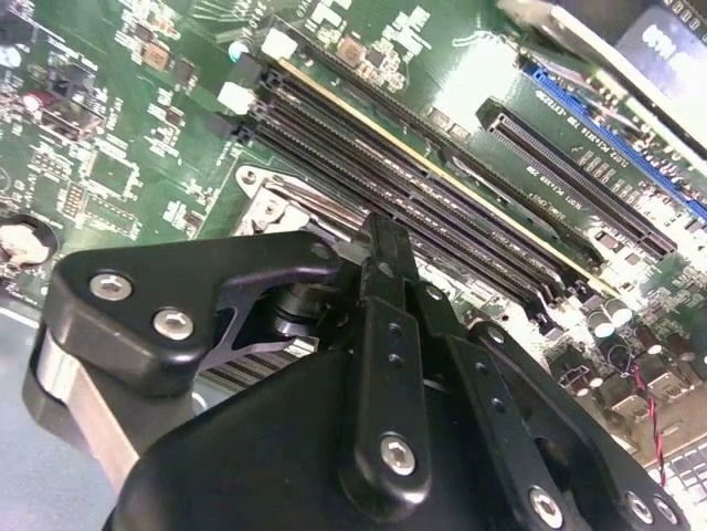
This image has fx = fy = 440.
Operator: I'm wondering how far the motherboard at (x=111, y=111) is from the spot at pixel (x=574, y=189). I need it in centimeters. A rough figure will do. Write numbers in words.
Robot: Seventeen centimetres
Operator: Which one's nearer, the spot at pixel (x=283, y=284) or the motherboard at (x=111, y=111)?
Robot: The spot at pixel (x=283, y=284)
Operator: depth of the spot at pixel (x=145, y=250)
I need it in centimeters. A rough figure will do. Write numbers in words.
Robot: Eight centimetres
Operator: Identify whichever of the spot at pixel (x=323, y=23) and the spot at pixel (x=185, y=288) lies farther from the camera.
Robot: The spot at pixel (x=323, y=23)
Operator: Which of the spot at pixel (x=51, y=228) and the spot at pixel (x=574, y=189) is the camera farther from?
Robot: The spot at pixel (x=51, y=228)
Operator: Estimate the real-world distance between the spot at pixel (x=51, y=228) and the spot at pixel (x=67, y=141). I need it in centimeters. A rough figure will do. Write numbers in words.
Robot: Four centimetres
